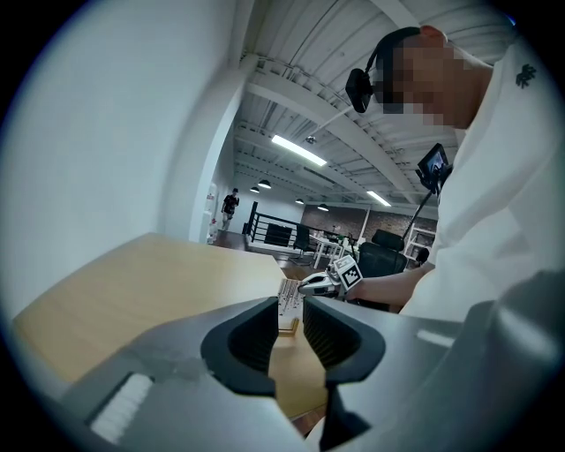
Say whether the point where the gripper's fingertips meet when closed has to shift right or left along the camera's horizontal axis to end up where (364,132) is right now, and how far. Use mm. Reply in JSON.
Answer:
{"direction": "right", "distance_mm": 1426}

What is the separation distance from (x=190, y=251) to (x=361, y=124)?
298.4cm

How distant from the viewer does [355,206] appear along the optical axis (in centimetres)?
430.5

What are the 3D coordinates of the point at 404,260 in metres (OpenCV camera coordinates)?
(1.219, 0.330, 1.085)

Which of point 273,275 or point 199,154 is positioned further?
point 199,154

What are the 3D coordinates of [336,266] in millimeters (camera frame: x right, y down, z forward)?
(166, 122, 413)

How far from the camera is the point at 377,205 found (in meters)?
4.09

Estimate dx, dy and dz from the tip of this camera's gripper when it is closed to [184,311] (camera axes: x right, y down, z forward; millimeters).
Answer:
(-333, 213, 219)

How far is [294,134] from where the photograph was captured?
2.71 meters

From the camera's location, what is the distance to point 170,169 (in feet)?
2.83

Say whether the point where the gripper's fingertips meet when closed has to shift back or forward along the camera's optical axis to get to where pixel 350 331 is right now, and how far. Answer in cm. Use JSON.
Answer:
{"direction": "back", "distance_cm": 5.6}

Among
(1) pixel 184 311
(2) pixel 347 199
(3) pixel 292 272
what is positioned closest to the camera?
(1) pixel 184 311

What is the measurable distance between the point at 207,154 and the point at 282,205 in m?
3.84

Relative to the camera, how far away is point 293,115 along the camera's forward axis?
6.879 feet

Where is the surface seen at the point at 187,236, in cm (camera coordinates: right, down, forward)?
(-94.9, 7.1, 112.0)

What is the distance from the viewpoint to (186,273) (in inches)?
20.50

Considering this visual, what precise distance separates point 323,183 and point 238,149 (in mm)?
3270

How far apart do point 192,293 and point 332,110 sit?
2.61 m

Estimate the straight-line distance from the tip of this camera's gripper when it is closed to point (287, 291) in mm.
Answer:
320

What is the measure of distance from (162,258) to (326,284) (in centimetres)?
77.8

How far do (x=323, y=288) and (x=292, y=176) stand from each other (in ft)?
16.18

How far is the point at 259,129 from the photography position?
2.82 m

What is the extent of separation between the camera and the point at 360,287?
399 mm

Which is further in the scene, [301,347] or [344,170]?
[344,170]

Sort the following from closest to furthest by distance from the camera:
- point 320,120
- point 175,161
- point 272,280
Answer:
point 272,280 → point 175,161 → point 320,120

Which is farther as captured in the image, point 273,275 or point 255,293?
point 273,275

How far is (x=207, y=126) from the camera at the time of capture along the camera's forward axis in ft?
3.21
